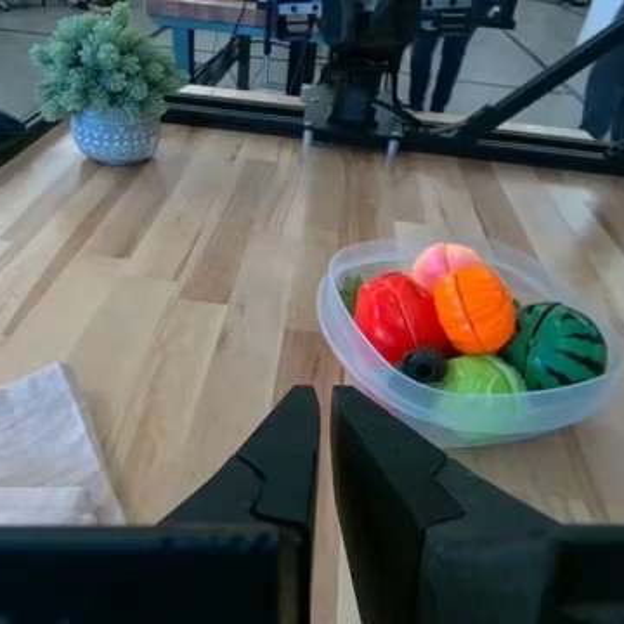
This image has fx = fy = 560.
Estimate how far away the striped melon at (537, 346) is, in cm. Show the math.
True size ≈ 5.6 cm
Edge pixels: (501, 353), (602, 336)
Size in the image = sqrt((602 - 501)^2 + (353 - 336)^2) = 102 px
Distance from the camera = focal length * true size / size in the image = 560 * 5.6 / 102 = 30.7 cm
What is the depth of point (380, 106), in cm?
72.3
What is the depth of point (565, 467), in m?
0.319
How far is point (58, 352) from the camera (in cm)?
36.3
